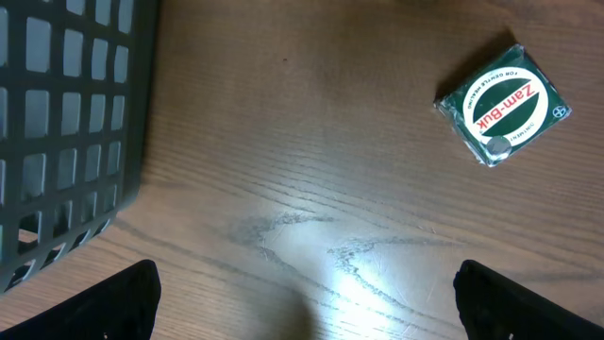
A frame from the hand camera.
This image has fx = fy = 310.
From the jaws, how far left or right is the green round-label Zam-Buk tin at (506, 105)? Answer in a sentence. Relative to the jaws, the side-to-side position of the green round-label Zam-Buk tin is 5.6 inches to the right.
How much approach distance remains between the fingertips and the green round-label Zam-Buk tin? Answer in a sentence. In the pointing direction, the distance still to close between the jaws and the green round-label Zam-Buk tin is 5.6 inches.
in gripper-cam coordinates, is the green round-label Zam-Buk tin an up move or a down move? Answer in a sentence. In the wrist camera frame, the gripper points at the green round-label Zam-Buk tin by going up.
